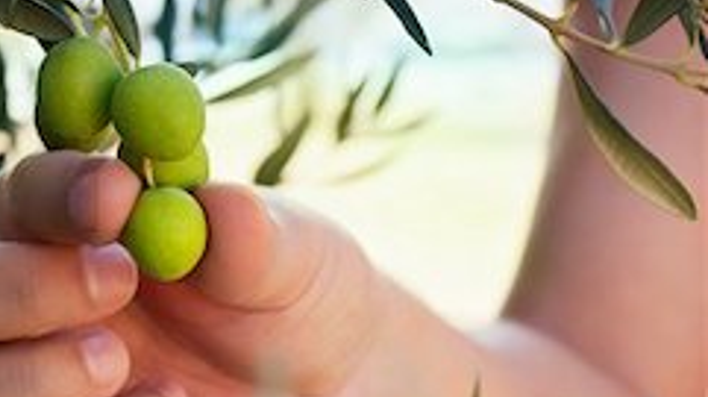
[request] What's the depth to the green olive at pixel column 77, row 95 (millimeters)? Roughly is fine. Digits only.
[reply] 519
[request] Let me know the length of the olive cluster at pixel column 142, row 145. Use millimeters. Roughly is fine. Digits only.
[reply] 47
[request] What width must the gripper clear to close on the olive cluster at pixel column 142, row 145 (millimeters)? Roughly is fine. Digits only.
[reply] 30
